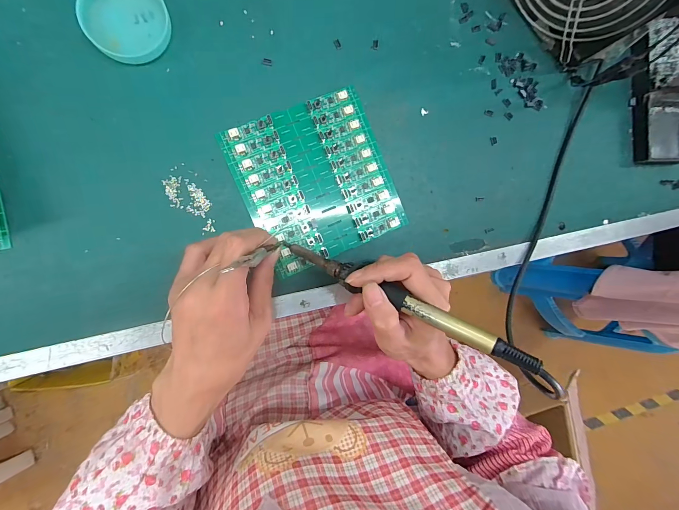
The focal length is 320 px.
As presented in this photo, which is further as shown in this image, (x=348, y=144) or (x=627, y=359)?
(x=627, y=359)

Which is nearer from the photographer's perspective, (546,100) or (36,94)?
(36,94)

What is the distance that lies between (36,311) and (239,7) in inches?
12.09

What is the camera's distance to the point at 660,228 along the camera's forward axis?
0.374 metres

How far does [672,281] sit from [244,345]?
87.5 centimetres

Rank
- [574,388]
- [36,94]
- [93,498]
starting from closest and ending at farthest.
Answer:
[93,498], [36,94], [574,388]

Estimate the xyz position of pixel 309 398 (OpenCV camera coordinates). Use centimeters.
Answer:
(-3.5, 16.3, 36.3)

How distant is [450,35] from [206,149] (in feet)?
0.853

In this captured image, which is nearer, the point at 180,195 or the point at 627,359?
the point at 180,195

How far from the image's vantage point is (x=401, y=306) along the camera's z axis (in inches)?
8.99

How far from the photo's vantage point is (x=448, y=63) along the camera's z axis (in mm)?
317

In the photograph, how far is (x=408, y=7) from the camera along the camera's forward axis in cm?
30.9

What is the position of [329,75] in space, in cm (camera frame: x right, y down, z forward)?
(-0.9, -16.7, 29.5)

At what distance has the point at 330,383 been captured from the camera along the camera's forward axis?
1.280 ft

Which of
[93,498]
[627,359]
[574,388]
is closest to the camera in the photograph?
[93,498]

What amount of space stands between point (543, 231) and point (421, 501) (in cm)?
27.8

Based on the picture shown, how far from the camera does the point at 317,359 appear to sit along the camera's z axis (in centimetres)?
39.5

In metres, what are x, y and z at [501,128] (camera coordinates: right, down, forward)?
(0.164, -0.128, 0.329)

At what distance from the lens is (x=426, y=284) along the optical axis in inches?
9.03

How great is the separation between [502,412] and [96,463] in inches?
13.46

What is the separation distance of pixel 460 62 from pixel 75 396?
1336 mm

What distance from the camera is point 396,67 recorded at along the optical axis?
0.308 meters

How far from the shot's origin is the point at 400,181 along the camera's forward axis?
0.310 metres
